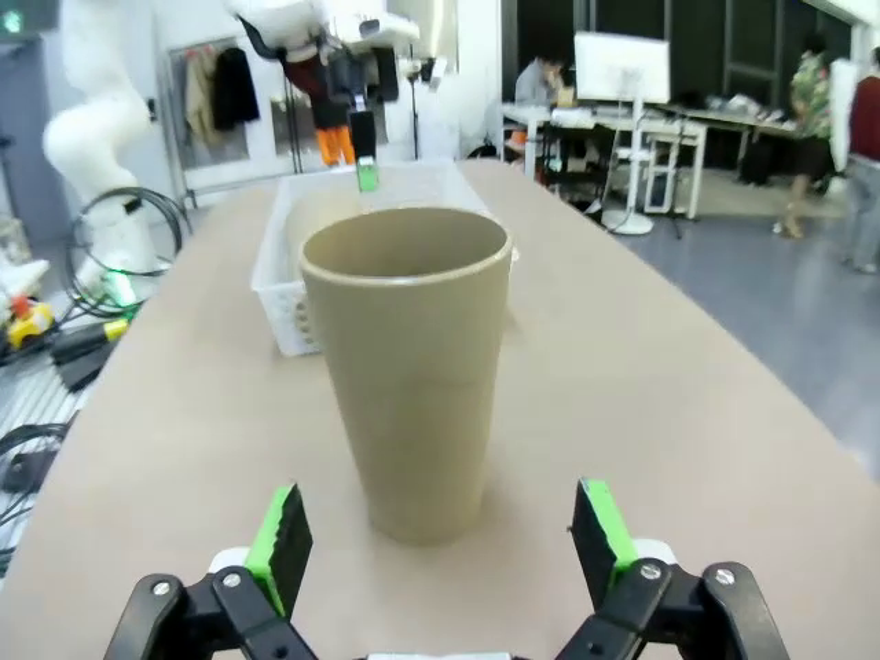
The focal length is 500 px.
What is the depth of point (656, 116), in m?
3.062
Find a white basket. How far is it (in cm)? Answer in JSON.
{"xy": [325, 198], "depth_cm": 59.3}
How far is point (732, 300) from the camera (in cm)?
224.1
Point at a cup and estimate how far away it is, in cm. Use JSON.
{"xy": [404, 282], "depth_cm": 15.9}
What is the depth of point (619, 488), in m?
0.283
